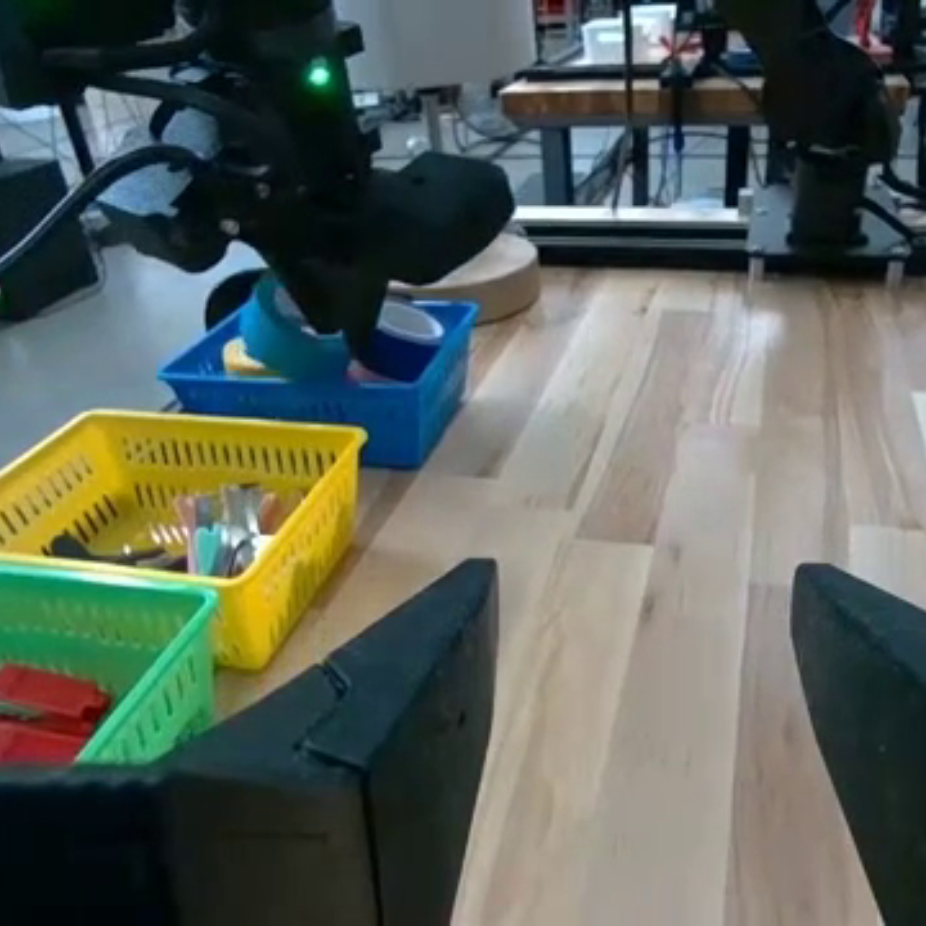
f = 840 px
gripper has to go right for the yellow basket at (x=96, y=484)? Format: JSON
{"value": false}
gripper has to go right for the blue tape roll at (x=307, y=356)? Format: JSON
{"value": false}
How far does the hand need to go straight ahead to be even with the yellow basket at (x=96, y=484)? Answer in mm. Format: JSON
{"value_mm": 283}
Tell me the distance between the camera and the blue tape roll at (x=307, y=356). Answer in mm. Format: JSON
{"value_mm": 441}
